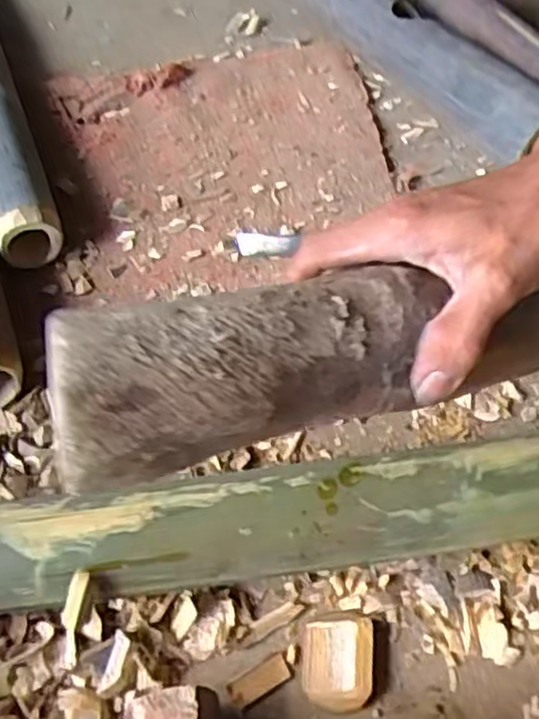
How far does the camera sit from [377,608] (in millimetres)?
449

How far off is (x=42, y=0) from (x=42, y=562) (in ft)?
2.869

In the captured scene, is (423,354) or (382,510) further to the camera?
(382,510)

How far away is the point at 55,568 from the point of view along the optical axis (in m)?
0.417

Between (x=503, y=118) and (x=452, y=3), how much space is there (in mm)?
219

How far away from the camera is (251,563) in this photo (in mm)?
422

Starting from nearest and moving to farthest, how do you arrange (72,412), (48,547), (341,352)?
(72,412) < (341,352) < (48,547)

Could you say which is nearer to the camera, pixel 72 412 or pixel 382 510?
pixel 72 412

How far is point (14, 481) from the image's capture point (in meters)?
0.506

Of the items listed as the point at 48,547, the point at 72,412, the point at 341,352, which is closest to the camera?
the point at 72,412

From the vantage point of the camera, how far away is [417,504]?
1.387 feet

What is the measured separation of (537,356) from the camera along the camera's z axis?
1.057 ft

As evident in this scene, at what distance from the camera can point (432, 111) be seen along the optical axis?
699mm

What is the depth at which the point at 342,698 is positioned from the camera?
0.419 meters

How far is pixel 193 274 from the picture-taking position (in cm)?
61.2

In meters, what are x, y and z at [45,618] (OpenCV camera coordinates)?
(-0.131, 0.149, 0.447)

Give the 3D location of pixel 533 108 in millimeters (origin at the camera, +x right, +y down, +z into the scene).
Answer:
(225, -213, 597)

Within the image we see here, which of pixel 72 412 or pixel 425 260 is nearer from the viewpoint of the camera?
pixel 72 412

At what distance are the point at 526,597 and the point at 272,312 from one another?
0.890ft

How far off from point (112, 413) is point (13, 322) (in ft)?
1.119

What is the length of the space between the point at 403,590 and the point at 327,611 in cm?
4.7

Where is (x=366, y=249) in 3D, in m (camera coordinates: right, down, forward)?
(0.042, -0.048, 0.309)

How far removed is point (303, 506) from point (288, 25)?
0.638 metres
